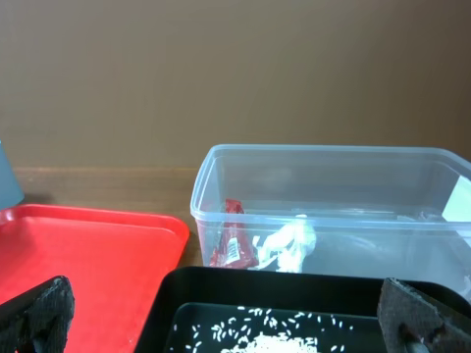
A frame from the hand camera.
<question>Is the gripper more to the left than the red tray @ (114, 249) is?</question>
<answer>No</answer>
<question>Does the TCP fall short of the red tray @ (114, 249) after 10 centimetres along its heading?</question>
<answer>Yes</answer>
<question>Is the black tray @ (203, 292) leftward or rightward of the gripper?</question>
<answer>Left</answer>
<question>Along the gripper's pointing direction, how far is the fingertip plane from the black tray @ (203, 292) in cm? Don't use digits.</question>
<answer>Seventeen centimetres</answer>
